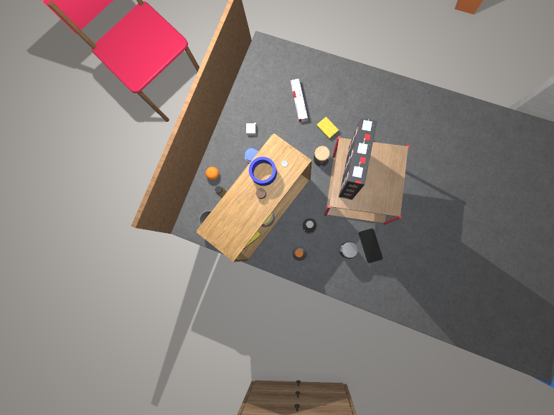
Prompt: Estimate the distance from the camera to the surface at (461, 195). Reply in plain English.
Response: Roughly 4.9ft from the viewpoint.

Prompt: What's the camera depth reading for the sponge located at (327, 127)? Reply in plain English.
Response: Close to 5.2ft.

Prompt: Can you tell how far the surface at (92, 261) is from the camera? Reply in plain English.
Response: I'd estimate 7.6ft.

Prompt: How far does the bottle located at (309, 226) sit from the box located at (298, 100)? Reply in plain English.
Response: Around 2.0ft, point to point.

